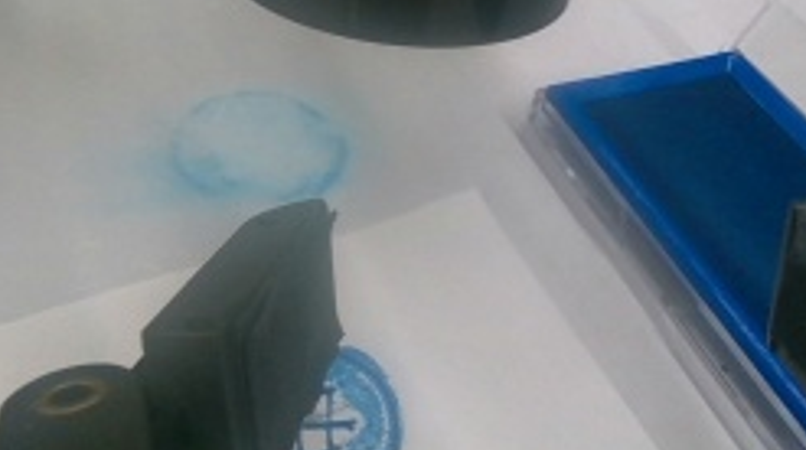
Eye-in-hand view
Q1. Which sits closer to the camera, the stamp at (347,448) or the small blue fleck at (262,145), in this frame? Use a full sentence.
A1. Weighing the stamp at (347,448) against the small blue fleck at (262,145) for camera distance, the nearer is the stamp.

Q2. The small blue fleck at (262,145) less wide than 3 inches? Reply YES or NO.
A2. YES

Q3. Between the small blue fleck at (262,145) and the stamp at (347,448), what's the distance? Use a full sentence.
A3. As the crow flies, the small blue fleck at (262,145) to the stamp at (347,448) is 3.7 inches.

